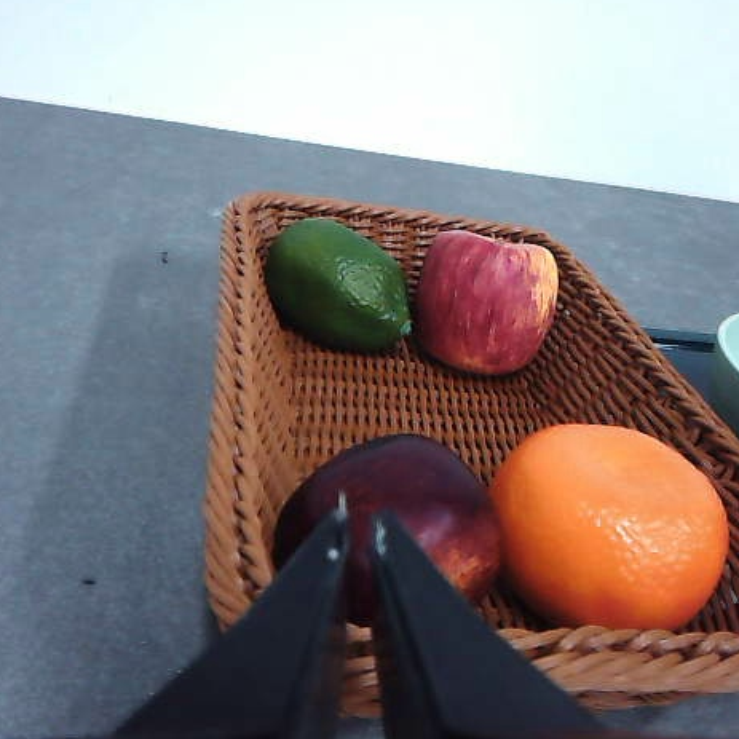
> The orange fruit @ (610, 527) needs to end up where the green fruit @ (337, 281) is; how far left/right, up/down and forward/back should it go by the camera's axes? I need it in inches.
3.4 left, then 3.5 up, then 5.1 forward
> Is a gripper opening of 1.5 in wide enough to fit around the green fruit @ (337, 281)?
No
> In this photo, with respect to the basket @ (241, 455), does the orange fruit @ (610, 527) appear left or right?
right
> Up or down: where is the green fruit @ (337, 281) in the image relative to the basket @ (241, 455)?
up
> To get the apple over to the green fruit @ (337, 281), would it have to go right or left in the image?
left
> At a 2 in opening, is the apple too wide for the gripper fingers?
Yes
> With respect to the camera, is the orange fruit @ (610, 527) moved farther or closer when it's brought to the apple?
farther
